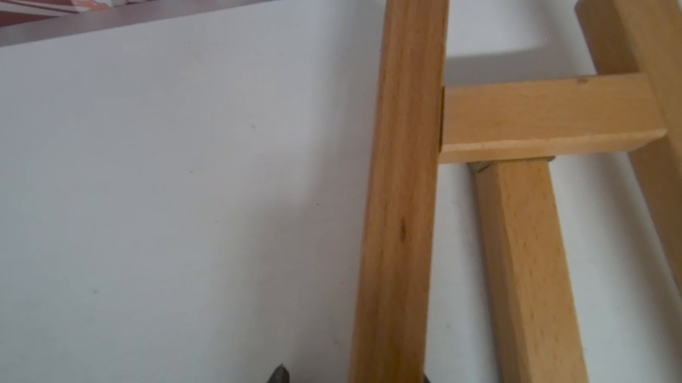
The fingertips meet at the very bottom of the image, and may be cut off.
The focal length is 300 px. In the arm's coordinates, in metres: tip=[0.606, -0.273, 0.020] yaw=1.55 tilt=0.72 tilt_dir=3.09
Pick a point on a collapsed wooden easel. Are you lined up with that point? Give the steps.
Collapsed wooden easel: at (649, 109)
Going straight down, the gripper lands at: (345, 378)
Offset right in the image ≈ 0.094 m
Offset up in the image ≈ 0.077 m
Image right, in the arm's axes = (cos(yaw), sin(yaw)) = (cos(1.55), sin(1.55)) = (0.021, 1.000)
Image up, in the arm's axes = (-sin(yaw), cos(yaw)) = (-1.000, 0.021)
Move = offset right × image right + offset up × image up = 0.094 × (0.021, 1.000) + 0.077 × (-1.000, 0.021) = (-0.075, 0.096) m
New position = tip + move = (0.606, -0.273) + (-0.075, 0.096) = (0.531, -0.177) m
Distance to move = √((-0.075)² + 0.096²) = 0.122 m
Lined up (within 0.02 m)? 0.122 ≥ 0.02, so no
